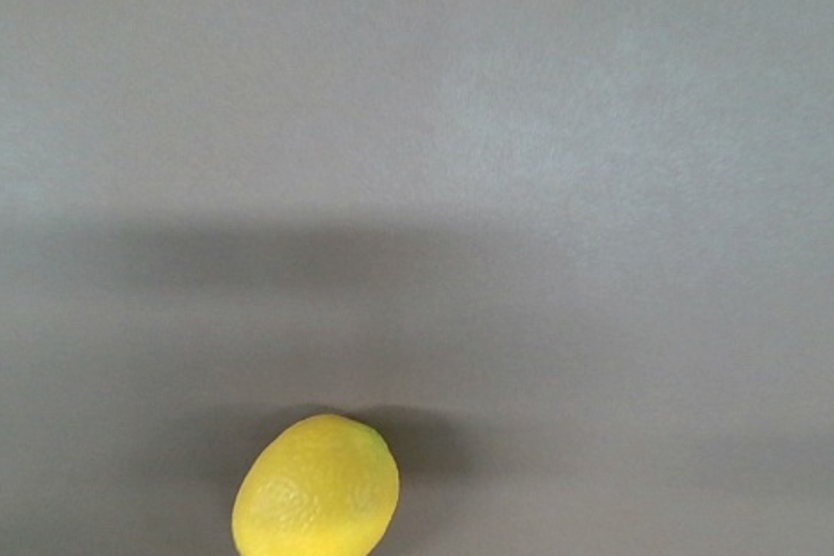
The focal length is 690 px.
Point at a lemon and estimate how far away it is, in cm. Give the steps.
Location: (316, 497)
Edge pixels: (263, 451), (366, 555)
Span in pixels = √((366 − 263)² + (555 − 451)²) = 146 px
Actual span ≈ 5.6 cm
Depth = focal length × actual span / span in pixels = 690 × 5.6 / 146 = 26.5 cm
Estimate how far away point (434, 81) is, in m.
0.269
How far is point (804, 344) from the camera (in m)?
0.285
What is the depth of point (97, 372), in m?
0.299
